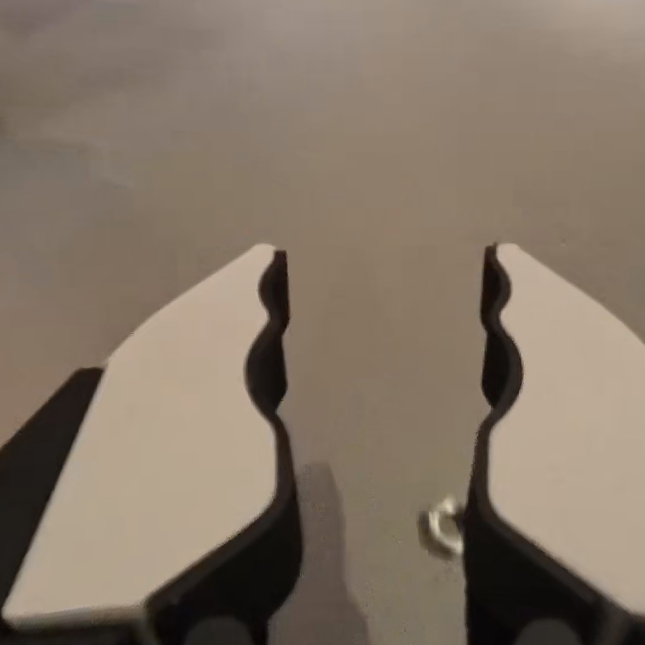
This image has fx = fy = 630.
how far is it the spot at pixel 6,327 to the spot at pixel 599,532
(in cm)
23.2 cm.
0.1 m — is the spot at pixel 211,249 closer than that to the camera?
No.
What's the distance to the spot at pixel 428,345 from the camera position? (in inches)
9.5 in.
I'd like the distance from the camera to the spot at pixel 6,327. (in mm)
247 mm.
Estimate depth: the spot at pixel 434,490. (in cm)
21.5 cm.
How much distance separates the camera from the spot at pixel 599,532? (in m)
0.067 m.
